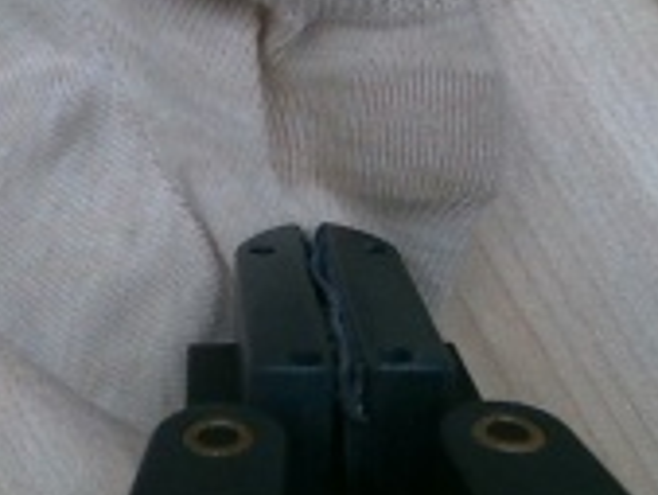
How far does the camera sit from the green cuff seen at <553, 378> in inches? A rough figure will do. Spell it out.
Green cuff not visible.
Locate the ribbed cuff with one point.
<387, 122>
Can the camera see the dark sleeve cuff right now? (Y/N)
N.
